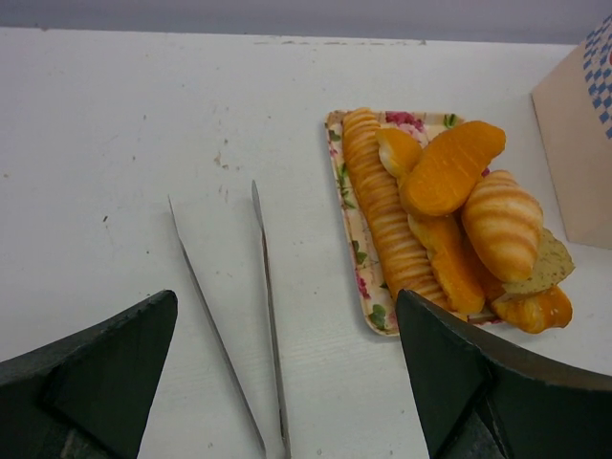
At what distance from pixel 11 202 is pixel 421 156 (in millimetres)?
415

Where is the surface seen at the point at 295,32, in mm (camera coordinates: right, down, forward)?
(-27, -317, 587)

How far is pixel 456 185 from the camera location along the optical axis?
354mm

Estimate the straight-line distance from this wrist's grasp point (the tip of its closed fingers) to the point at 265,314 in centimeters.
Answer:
22.9

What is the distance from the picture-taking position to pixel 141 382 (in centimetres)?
10.9

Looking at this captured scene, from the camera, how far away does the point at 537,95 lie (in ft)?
1.85

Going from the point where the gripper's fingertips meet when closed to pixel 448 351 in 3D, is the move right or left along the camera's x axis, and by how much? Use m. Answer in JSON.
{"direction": "right", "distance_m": 0.044}

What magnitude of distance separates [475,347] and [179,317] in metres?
0.32

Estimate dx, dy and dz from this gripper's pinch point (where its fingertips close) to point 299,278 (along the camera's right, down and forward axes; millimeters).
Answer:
(-5, 24, 242)

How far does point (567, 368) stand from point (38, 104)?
54.7cm

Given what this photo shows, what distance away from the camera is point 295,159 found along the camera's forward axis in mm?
459

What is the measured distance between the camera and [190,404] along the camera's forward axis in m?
0.32

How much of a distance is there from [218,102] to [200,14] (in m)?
0.17

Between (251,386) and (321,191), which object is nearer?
(251,386)

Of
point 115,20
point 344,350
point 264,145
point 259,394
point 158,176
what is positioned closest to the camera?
point 259,394

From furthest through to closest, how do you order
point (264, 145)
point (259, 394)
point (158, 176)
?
point (264, 145), point (158, 176), point (259, 394)

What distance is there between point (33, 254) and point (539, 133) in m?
0.67

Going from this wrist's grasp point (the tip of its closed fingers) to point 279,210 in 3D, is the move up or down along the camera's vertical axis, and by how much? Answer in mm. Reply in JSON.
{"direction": "up", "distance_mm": 49}

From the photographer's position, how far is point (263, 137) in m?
0.47

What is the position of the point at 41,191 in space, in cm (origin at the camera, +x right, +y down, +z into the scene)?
(-28.3, -4.3, 38.5)

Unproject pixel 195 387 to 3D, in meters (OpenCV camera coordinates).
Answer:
(-0.103, 0.137, 0.327)

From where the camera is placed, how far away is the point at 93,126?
43.2cm

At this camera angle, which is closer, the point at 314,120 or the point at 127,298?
the point at 127,298

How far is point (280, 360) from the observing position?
0.35m

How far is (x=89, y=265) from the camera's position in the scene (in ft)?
1.18

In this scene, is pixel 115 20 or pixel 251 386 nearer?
pixel 251 386

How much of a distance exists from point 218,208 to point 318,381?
8.17 inches
